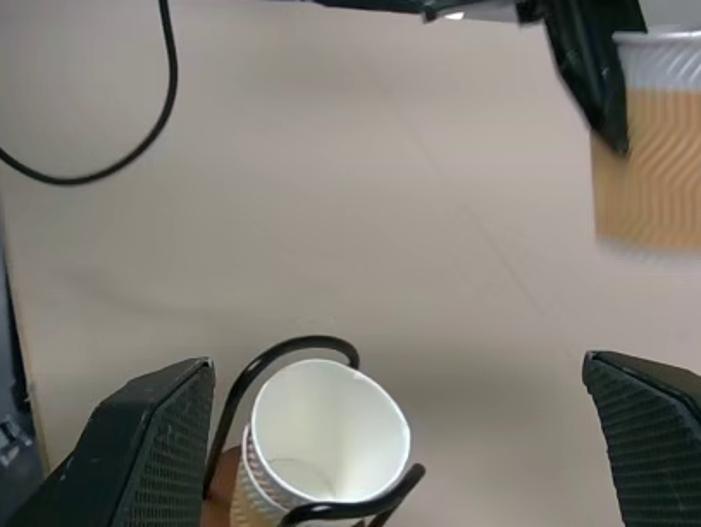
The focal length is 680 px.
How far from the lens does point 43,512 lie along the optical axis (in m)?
0.06

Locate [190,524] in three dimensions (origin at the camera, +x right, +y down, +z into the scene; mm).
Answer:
(-21, 35, 89)

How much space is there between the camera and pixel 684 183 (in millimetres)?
271

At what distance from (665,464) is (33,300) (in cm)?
41.0

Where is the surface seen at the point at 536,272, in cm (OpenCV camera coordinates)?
(16.1, 0.9, 59.9)

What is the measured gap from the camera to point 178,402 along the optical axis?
8.6 centimetres

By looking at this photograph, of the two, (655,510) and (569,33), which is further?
(569,33)

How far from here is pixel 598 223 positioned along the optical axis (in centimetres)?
30.3

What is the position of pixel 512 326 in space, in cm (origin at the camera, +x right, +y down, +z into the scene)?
(12.7, 5.0, 54.3)

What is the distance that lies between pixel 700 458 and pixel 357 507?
0.22 meters

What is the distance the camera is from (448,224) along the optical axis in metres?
0.60

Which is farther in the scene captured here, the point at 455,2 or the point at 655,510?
the point at 455,2

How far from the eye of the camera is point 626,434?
9.4cm

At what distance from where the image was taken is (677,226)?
280mm

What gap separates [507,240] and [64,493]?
578mm

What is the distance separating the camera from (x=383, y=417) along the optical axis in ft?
1.04

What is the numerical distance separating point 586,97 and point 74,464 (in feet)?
0.82

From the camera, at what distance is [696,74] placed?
254 mm

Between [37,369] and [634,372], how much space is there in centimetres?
37.1

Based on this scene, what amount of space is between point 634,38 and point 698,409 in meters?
0.22
